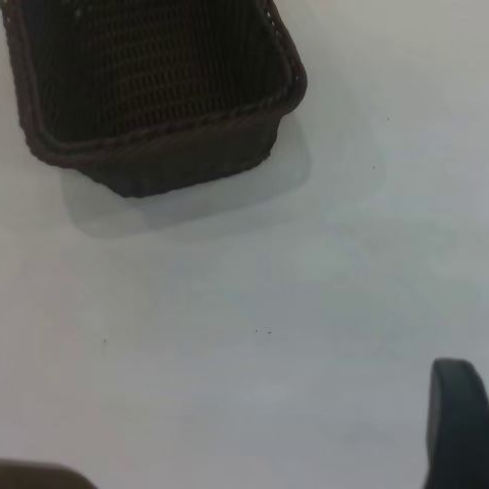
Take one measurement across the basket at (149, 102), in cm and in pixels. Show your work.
Real span ≈ 18.7 cm
Edges: (16, 98), (303, 98)
Apparent span = 303 - 16 = 287 px
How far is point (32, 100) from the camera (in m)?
0.40
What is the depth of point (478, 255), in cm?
49.5
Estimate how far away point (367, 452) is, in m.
0.41
